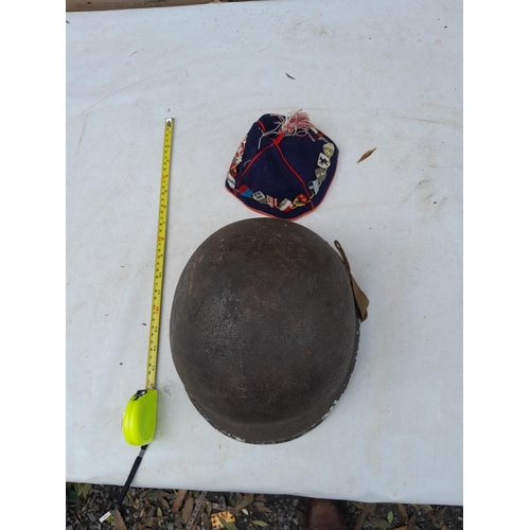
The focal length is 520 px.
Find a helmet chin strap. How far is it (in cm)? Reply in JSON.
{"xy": [354, 285], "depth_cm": 69.0}
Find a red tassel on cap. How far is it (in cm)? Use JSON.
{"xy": [297, 124], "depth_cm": 75.7}
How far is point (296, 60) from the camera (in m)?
0.802
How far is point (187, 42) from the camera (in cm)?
82.2
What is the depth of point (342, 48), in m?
0.799
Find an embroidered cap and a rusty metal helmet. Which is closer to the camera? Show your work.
Embroidered cap: at (283, 165), depth ≈ 74.8 cm
Rusty metal helmet: at (265, 329), depth ≈ 54.0 cm
Depths: 54.0 < 74.8
Answer: rusty metal helmet
